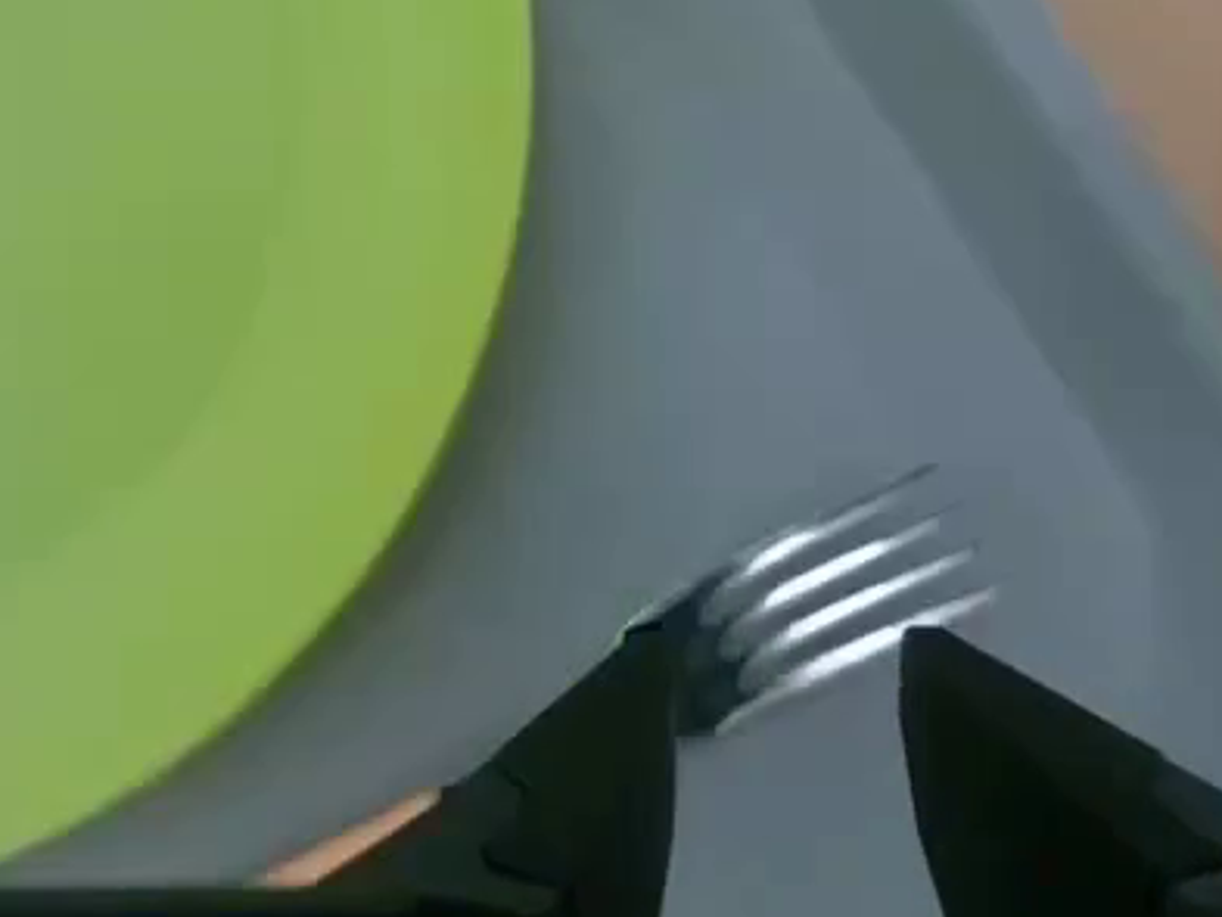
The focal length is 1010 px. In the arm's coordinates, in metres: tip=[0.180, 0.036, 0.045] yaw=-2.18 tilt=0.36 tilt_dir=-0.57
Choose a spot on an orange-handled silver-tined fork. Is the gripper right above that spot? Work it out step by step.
Orange-handled silver-tined fork: at (825, 604)
Where the gripper would land: (782, 617)
Error right in the picture ≈ 0.006 m
Error up in the picture ≈ 0.002 m
Picture right, in the arm's axes = (cos(yaw), sin(yaw)) = (cos(-2.18), sin(-2.18)) = (-0.572, -0.820)
Picture up, in the arm's axes = (-sin(yaw), cos(yaw)) = (0.820, -0.572)
Move = error right · picture right + error up · picture up = 0.006 · (-0.572, -0.820) + 0.002 · (0.820, -0.572) = (-0.002, -0.006) m
Target = tip + move = (0.180, 0.036) + (-0.002, -0.006) = (0.178, 0.030) m
Distance to move = √((-0.002)² + (-0.006)²) = 0.006 m
Lined up (within 0.02 m)? 0.006 < 0.02, so yes
